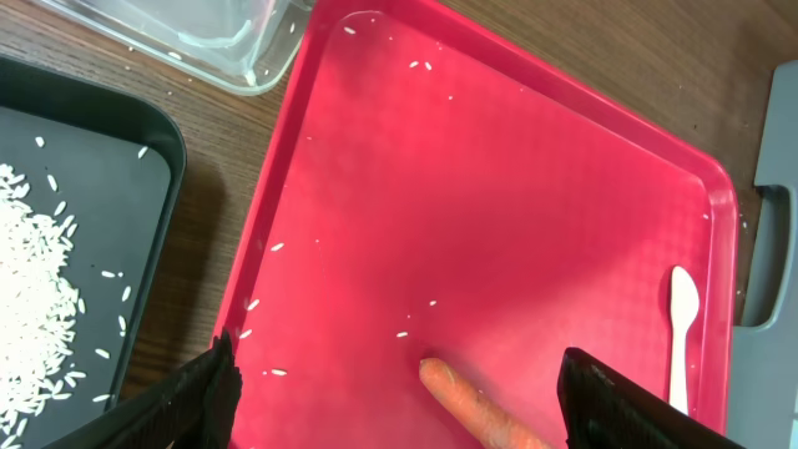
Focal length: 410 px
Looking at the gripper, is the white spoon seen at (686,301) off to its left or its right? Right.
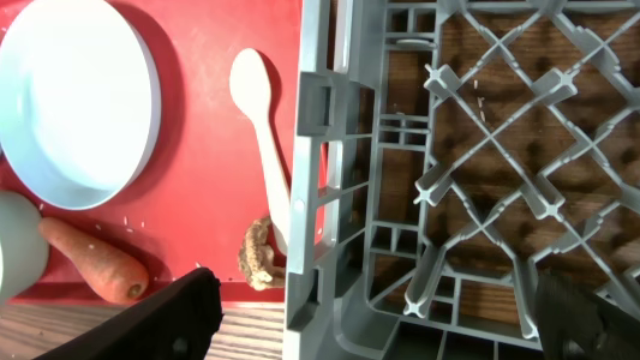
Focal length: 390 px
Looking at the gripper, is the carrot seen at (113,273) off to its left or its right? Left.
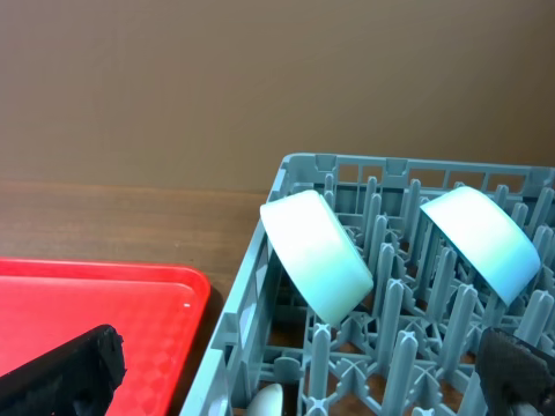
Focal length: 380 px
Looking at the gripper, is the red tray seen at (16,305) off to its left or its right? Left.
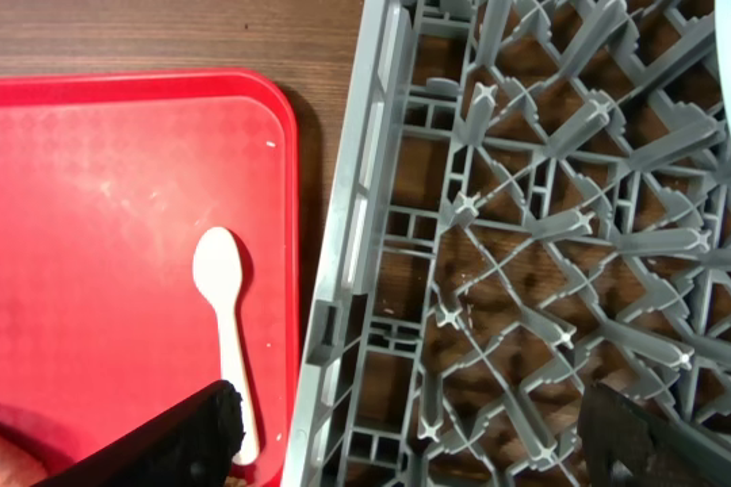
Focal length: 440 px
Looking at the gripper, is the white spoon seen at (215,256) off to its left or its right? Left.
